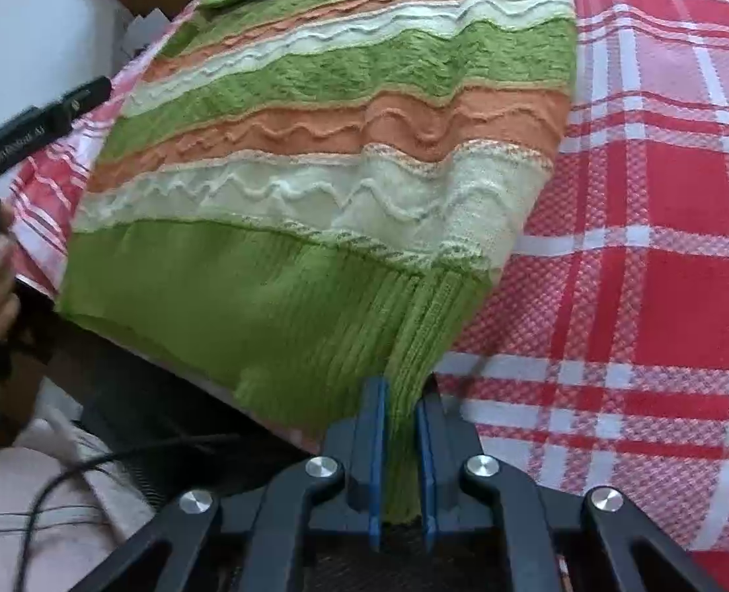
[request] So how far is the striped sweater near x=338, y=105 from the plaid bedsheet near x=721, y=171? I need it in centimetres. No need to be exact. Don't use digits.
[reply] Seventeen centimetres.
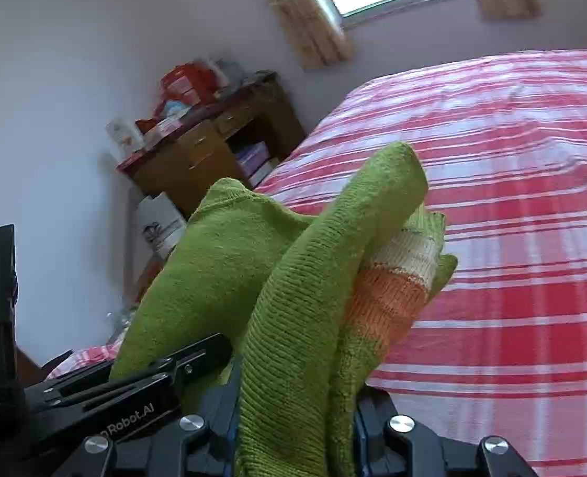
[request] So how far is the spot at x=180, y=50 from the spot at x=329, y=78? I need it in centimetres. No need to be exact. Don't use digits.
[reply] One hundred nineteen centimetres.
